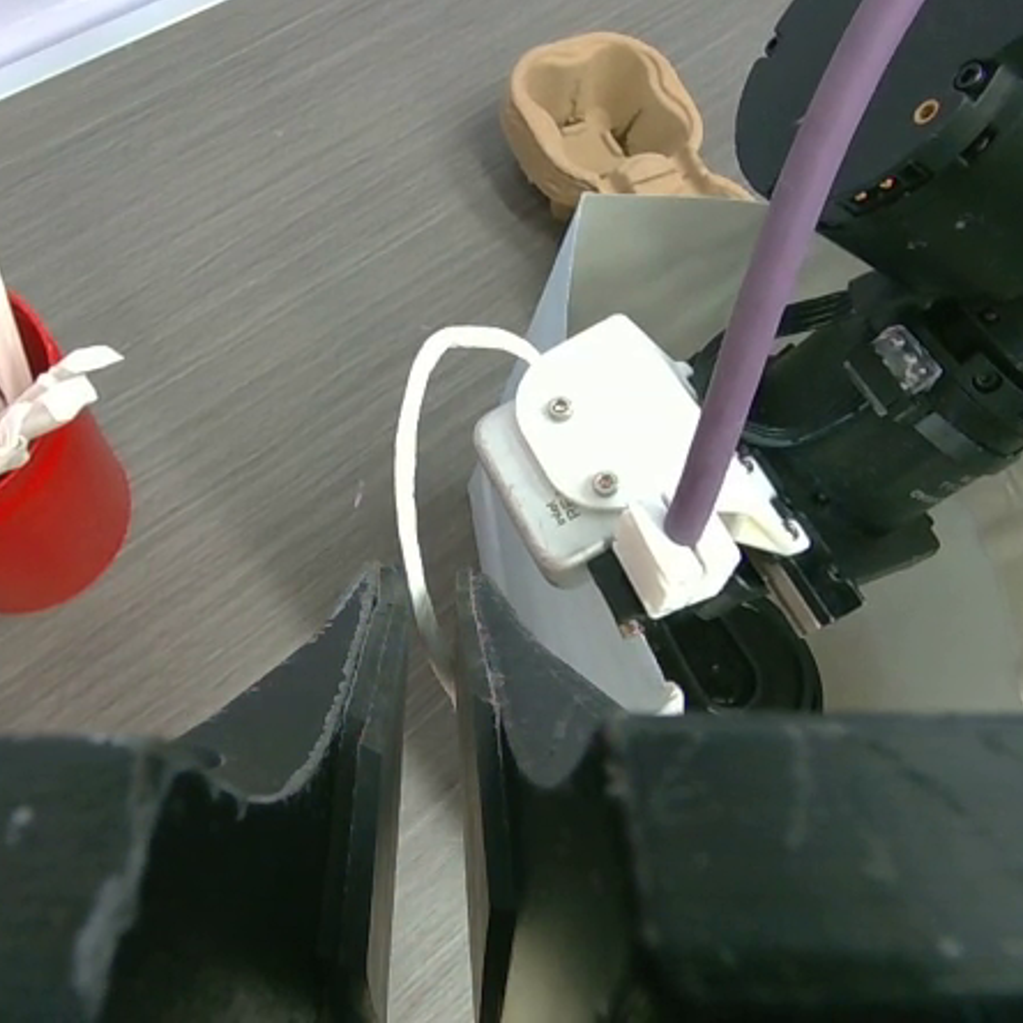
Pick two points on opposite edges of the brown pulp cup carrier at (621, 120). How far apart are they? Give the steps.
True size ≈ 11.4 cm
Opposite edges: (506, 132), (698, 113)
Size in the image = sqrt((698 - 506)^2 + (132 - 113)^2) = 193 px
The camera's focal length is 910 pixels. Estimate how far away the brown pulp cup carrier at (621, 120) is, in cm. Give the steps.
Distance = focal length * true size / size in the image = 910 * 11.4 / 193 = 53.8 cm
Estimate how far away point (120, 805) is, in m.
0.03
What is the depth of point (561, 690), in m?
0.09
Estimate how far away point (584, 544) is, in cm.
19.6
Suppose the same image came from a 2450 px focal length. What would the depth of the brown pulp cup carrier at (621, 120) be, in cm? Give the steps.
Distance = focal length * true size / size in the image = 2450 * 11.4 / 193 = 144.7 cm
